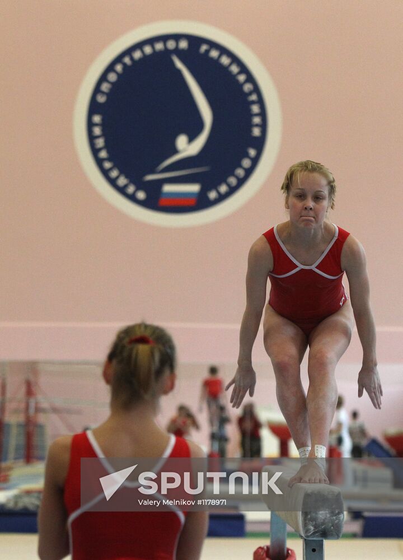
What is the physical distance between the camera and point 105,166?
1240 cm

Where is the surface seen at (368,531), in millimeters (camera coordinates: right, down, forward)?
(1523, 2288, 12297)

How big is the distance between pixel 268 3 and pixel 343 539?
4.95m

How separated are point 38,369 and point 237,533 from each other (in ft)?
7.72

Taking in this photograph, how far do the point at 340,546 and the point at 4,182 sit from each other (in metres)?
4.44

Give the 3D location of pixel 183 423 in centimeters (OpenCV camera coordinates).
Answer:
(-16, 130, 1226)

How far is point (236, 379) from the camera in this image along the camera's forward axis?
6.20 metres

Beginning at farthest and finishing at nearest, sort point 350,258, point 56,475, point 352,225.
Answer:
point 352,225
point 350,258
point 56,475

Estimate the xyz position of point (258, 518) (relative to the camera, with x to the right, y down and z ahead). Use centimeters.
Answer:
(54, 228, 1291)

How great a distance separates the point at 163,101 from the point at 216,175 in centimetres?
85

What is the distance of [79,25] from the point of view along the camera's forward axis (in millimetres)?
12367

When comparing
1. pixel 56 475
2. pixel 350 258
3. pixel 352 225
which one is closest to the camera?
pixel 56 475

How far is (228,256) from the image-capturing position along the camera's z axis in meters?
12.4

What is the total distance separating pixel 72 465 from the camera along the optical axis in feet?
11.2

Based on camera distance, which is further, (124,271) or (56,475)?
(124,271)

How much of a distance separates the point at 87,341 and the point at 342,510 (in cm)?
806

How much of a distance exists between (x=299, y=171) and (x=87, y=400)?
7215 millimetres

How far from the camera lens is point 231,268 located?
12359 mm

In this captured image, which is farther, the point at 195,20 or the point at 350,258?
the point at 195,20

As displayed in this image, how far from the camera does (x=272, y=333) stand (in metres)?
5.91

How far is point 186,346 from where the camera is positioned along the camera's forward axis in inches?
487

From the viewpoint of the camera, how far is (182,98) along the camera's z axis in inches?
492

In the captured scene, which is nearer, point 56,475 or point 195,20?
point 56,475
